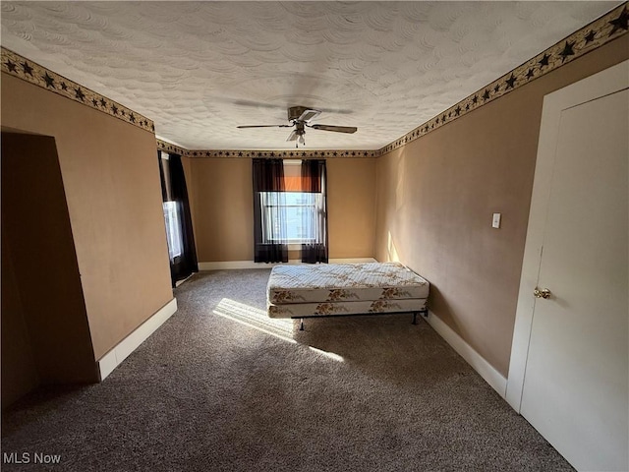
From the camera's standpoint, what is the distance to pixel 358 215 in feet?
16.4

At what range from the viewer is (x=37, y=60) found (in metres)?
1.52

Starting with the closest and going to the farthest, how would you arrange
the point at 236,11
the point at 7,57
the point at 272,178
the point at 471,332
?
the point at 236,11
the point at 7,57
the point at 471,332
the point at 272,178

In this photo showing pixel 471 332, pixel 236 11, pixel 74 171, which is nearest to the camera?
pixel 236 11

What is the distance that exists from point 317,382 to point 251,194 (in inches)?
141

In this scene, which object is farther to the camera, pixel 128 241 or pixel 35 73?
pixel 128 241

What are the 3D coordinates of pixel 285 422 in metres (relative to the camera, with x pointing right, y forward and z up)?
(-0.19, 1.64, -1.21)

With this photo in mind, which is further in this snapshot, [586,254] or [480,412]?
[480,412]

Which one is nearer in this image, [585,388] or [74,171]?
[585,388]

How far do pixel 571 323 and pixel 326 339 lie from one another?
186 cm

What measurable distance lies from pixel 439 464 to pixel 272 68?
2.52m

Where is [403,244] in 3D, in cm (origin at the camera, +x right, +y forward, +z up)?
(128, 362, -12)

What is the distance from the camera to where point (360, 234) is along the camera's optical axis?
16.6 feet

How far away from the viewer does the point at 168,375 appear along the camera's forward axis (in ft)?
6.81

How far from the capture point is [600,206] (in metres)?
1.21

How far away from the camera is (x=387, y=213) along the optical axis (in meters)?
4.25

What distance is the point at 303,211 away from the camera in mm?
4855

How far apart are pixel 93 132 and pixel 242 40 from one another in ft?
5.09

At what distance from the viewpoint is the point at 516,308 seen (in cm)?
171

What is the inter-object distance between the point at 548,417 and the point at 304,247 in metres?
3.89

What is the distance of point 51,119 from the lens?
1.68 meters

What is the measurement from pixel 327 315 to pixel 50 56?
2.85 metres

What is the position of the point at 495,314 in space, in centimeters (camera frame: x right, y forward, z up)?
(136, 190, -59)
